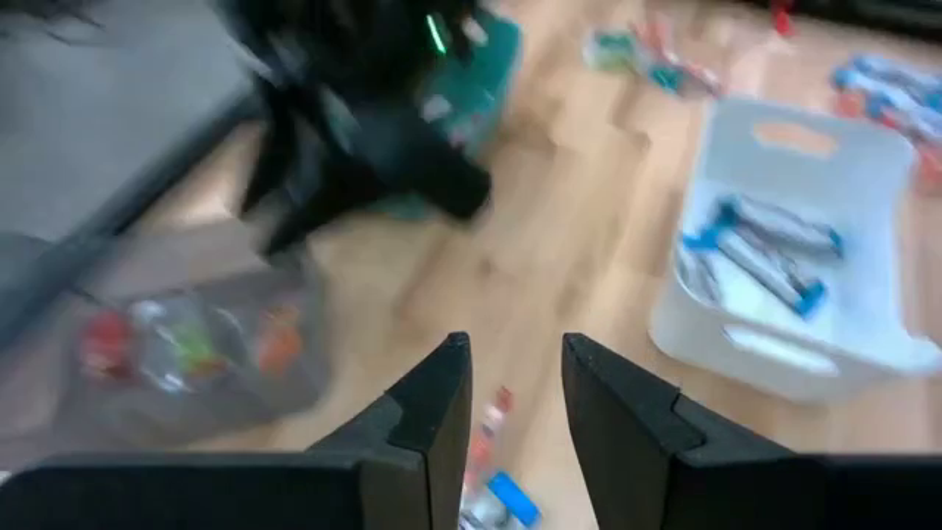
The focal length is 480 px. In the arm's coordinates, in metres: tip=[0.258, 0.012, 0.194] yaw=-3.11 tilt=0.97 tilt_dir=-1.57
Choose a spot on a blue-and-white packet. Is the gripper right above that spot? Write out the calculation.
Blue-and-white packet: pixel (501, 493)
Spot straight below the gripper: (483, 502)
Offset right in the picture ≈ 0.010 m
Offset up in the picture ≈ 0.005 m
Picture right, in the arm's axes = (cos(yaw), sin(yaw)) = (cos(-3.11), sin(-3.11)) = (-1.000, -0.032)
Picture up, in the arm's axes = (-sin(yaw), cos(yaw)) = (0.032, -1.000)
Move = offset right × picture right + offset up × picture up = 0.010 × (-1.000, -0.032) + 0.005 × (0.032, -1.000) = (-0.010, -0.005) m
Goal = tip + move = (0.258, 0.012) + (-0.010, -0.005) = (0.248, 0.007) m
Length of the move = √((-0.010)² + (-0.005)²) = 0.011 m
Lined up (within 0.02 m)? 0.011 < 0.02, so yes
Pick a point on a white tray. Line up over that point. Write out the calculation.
White tray: pixel (824, 354)
Spot straight below the gripper: (483, 502)
Offset right in the picture ≈ 0.177 m
Offset up in the picture ≈ 0.058 m
Picture right, in the arm's axes = (cos(yaw), sin(yaw)) = (cos(-3.11), sin(-3.11)) = (-1.000, -0.032)
Picture up, in the arm's axes = (-sin(yaw), cos(yaw)) = (0.032, -1.000)
Move = offset right × picture right + offset up × picture up = 0.177 × (-1.000, -0.032) + 0.058 × (0.032, -1.000) = (-0.175, -0.064) m
Goal = tip + move = (0.258, 0.012) + (-0.175, -0.064) = (0.083, -0.052) m
Length of the move = √((-0.175)² + (-0.064)²) = 0.186 m
Lined up to begin with (within 0.02 m)? 0.186 ≥ 0.02, so no
